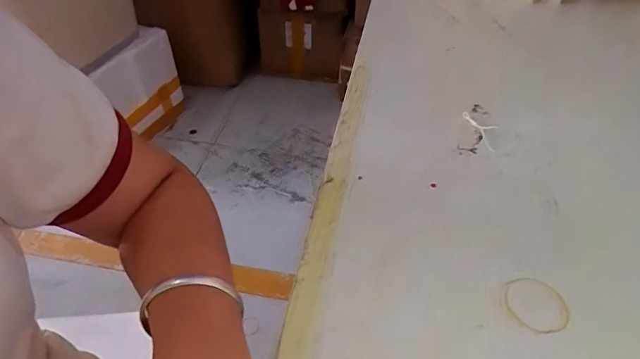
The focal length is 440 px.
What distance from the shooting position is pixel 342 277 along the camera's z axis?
0.27 m

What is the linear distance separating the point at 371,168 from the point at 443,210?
62 millimetres

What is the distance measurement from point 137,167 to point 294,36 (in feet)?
4.80

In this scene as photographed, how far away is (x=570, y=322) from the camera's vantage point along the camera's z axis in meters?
0.25

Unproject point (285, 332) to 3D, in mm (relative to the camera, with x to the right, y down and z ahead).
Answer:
(-19, 84, 241)

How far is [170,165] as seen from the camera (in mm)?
320

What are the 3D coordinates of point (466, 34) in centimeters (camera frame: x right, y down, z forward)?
(18.3, -18.2, 55.0)

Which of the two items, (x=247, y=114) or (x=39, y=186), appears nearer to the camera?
(x=39, y=186)

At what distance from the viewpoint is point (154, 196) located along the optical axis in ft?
1.00

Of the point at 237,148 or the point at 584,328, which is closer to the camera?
the point at 584,328

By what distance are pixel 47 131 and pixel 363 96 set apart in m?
0.26

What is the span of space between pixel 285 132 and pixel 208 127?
0.28 meters

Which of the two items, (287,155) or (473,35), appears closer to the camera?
(473,35)

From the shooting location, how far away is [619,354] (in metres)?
0.24

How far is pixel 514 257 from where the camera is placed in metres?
0.28

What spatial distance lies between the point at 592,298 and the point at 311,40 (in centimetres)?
151.0

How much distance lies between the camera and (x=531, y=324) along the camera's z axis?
0.811 feet

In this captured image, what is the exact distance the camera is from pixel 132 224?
299 millimetres

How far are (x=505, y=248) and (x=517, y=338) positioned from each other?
66 millimetres

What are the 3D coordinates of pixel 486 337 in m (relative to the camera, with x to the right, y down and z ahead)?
(0.092, 0.087, 0.243)

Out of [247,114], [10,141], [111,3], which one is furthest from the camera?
[247,114]

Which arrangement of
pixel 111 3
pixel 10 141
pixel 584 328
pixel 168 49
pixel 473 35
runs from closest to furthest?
pixel 10 141 → pixel 584 328 → pixel 473 35 → pixel 111 3 → pixel 168 49

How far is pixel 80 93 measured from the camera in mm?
250
